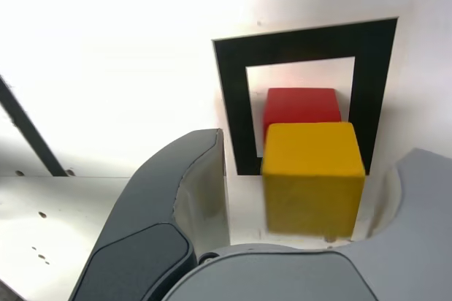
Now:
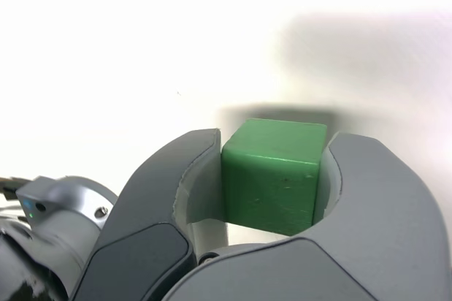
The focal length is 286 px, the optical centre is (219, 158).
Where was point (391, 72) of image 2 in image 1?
out of view
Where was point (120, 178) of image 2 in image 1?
out of view
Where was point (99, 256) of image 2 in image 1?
on the gripper
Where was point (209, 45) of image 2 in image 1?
out of view
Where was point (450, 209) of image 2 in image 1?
out of view
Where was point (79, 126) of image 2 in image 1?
out of view
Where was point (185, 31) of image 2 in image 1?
out of view
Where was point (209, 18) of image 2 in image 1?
out of view
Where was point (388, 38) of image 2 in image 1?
out of view
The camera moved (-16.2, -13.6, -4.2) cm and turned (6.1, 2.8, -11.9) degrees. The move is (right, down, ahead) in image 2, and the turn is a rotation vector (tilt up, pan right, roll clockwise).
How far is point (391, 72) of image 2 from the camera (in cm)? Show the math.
In image 1: out of view, so can't triangulate
Depth ≈ 16.1 cm
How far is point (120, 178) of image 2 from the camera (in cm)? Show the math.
In image 1: out of view, so can't triangulate
Depth ≈ 26.2 cm
